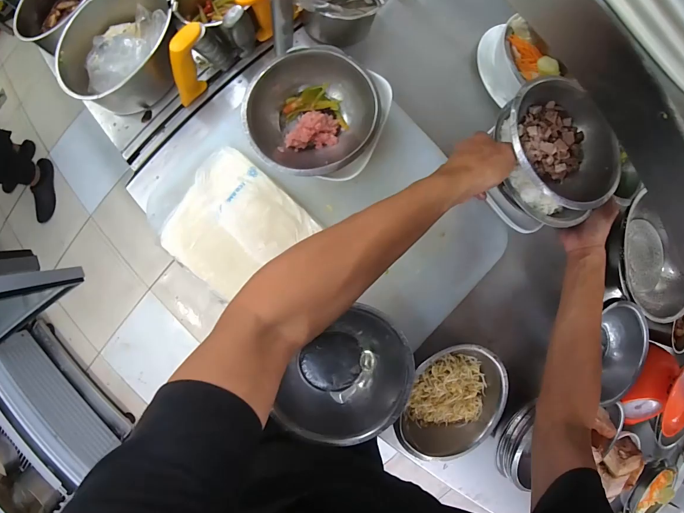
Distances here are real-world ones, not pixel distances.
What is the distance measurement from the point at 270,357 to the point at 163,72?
0.401m

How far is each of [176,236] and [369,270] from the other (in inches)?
9.99

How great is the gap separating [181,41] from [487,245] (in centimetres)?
46.3

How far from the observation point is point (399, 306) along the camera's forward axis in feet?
1.499

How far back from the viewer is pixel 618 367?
0.470m

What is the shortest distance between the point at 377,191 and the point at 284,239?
0.139 m

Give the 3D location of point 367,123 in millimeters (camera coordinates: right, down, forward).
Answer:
(28, -152, 396)

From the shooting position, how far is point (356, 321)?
1.446 ft

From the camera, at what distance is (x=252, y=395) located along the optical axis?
0.720 feet

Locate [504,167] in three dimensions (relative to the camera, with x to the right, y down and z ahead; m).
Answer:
(0.167, -0.091, 0.339)

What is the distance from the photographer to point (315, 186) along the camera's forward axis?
444 millimetres

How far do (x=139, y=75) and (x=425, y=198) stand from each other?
0.373 meters

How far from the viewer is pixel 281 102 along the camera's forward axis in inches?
16.45

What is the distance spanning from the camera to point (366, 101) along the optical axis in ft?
1.283

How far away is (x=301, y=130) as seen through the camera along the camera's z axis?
0.408m

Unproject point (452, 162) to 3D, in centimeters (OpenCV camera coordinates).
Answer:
(11.2, -9.5, 34.7)

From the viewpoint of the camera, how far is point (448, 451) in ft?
1.432

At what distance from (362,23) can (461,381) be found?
51.2cm

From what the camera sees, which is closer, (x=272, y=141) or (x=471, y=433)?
(x=272, y=141)
